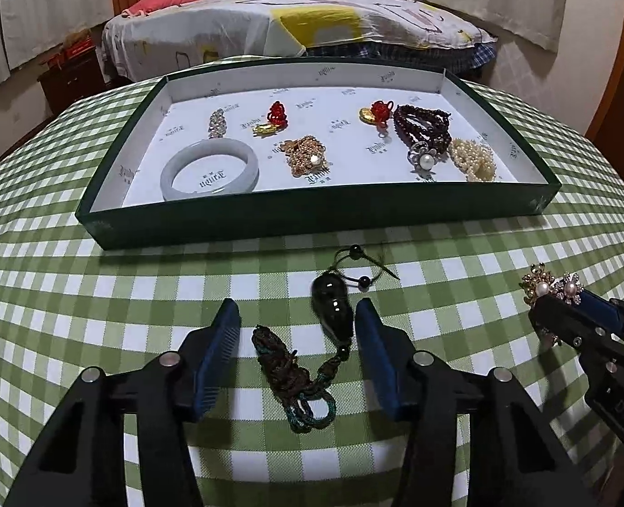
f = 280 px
For the spot at pixel <390, 78> versus the spot at pixel <432, 120>, closer to the camera is the spot at pixel <432, 120>.
The spot at pixel <249, 338> sits 121 mm from the camera.
The camera is separated from the spot at pixel <371, 383> by 111 mm.
The camera sees the spot at pixel <190, 22> at a depth of 471 mm.
The image puts the spot at pixel <426, 368> at a depth of 74 mm.
The distance of the spot at pixel <390, 78> from the spot at pixel <432, 120> is about 101 mm.
The straight-line distance between the spot at pixel <426, 368> and the spot at pixel <249, 338> is 79 mm.
The z-distance from the camera to the spot at pixel <138, 168> is 185 mm.
